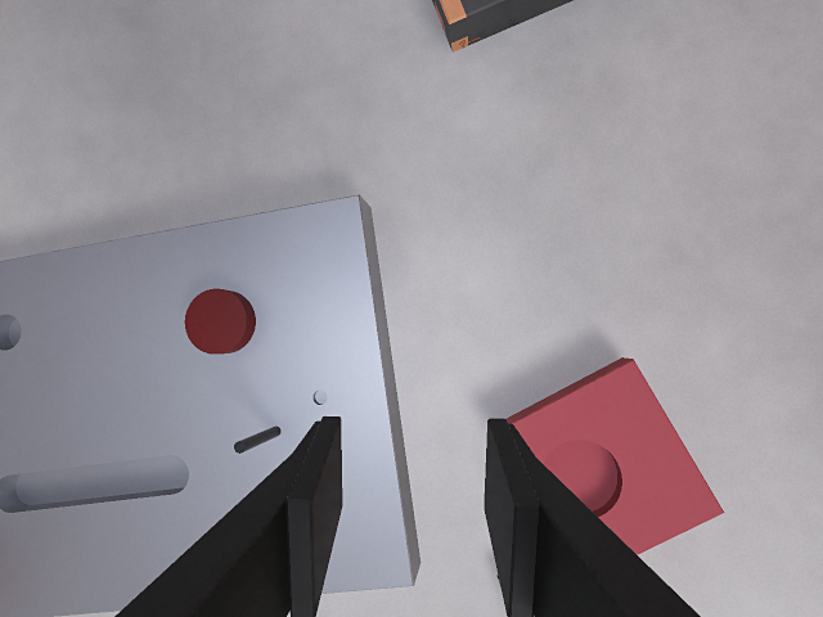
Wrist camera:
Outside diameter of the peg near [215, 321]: 1 inch
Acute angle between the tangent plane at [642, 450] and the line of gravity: 90°
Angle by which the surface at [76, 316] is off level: 0°
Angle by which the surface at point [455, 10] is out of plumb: 88°
